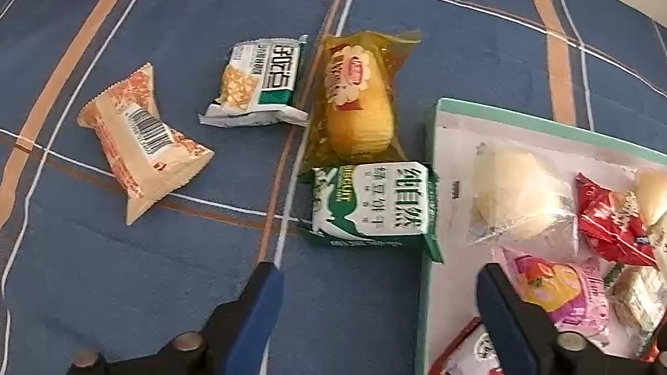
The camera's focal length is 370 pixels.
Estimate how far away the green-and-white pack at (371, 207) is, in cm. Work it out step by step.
Physical size ≈ 6.4 cm
Endpoints: (311, 205), (435, 211)
Apparent size = √((435 − 311)² + (211 − 205)²) = 124 px
Distance = focal length × physical size ÷ apparent size = 370 × 6.4 ÷ 124 = 19.1 cm
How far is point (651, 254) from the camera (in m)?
0.191
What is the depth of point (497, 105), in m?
0.273
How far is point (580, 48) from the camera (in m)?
0.325
